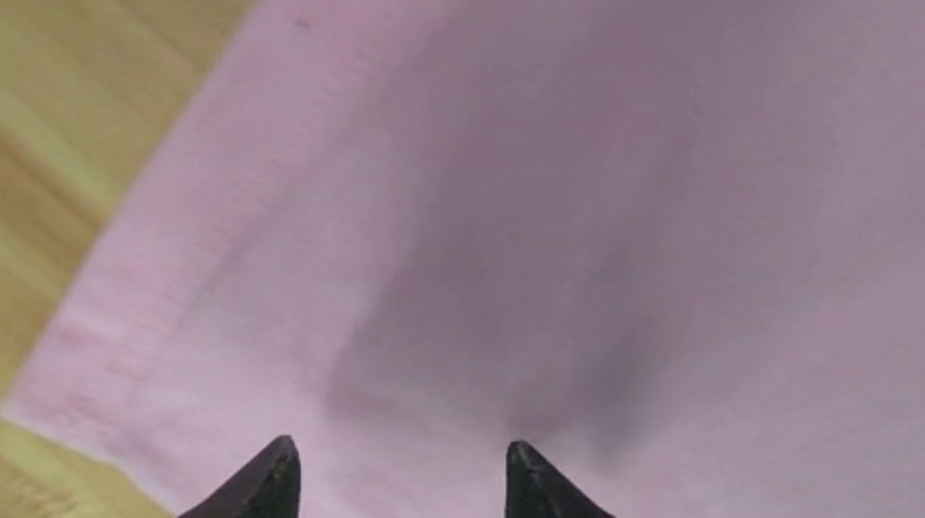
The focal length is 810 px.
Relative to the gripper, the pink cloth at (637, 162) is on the right.
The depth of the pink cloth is 123 millimeters.
